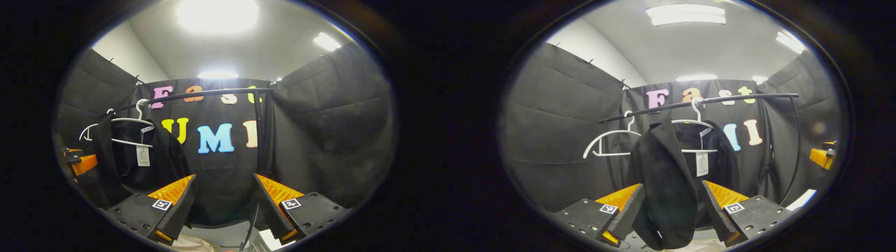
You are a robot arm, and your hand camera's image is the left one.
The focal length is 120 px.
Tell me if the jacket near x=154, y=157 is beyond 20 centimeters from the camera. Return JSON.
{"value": true}

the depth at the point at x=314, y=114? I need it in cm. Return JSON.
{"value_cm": 64.0}

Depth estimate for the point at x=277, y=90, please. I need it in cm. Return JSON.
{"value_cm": 105.7}

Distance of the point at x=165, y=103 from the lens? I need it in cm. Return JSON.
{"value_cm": 109.8}

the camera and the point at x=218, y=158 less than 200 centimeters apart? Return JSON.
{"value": true}

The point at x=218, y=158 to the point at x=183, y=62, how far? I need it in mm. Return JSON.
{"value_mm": 2602}

